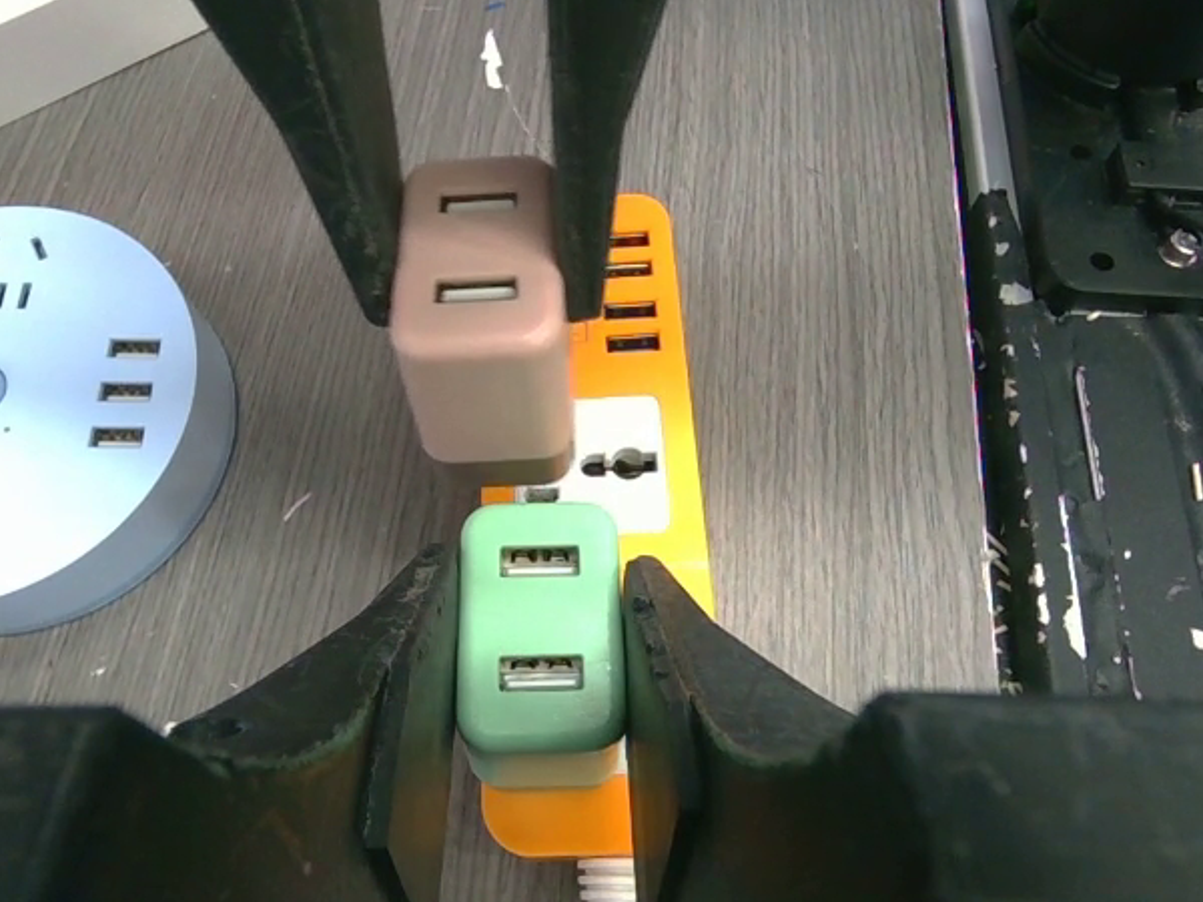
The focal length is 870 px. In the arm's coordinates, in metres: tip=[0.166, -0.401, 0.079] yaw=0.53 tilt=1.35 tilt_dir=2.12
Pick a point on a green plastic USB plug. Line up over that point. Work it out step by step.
Green plastic USB plug: at (538, 550)
Spot straight below the gripper: (538, 570)
Offset right in the image ≈ 0.000 m
Offset up in the image ≈ -0.001 m
Image right, in the arm's axes = (cos(yaw), sin(yaw)) = (cos(0.53), sin(0.53)) = (0.863, 0.506)
Image up, in the arm's axes = (-sin(yaw), cos(yaw)) = (-0.506, 0.863)
Move = offset right × image right + offset up × image up = 0.000 × (0.863, 0.506) + (-0.001) × (-0.506, 0.863) = (0.001, -0.001) m
New position = tip + move = (0.166, -0.401) + (0.001, -0.001) = (0.167, -0.402) m
Distance to move = √(0.001² + (-0.001)²) = 0.001 m
Lined up to begin with (within 0.02 m)? 0.001 < 0.02, so yes
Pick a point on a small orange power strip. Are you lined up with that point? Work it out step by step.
Small orange power strip: at (550, 822)
Spot straight below the gripper: (538, 570)
Offset right in the image ≈ 0.000 m
Offset up in the image ≈ -0.038 m
Image right, in the arm's axes = (cos(yaw), sin(yaw)) = (cos(0.53), sin(0.53)) = (0.863, 0.506)
Image up, in the arm's axes = (-sin(yaw), cos(yaw)) = (-0.506, 0.863)
Move = offset right × image right + offset up × image up = 0.000 × (0.863, 0.506) + (-0.038) × (-0.506, 0.863) = (0.019, -0.033) m
New position = tip + move = (0.166, -0.401) + (0.019, -0.033) = (0.185, -0.434) m
Distance to move = √(0.019² + (-0.033)²) = 0.038 m
Lined up (within 0.02 m)? 0.038 ≥ 0.02, so no
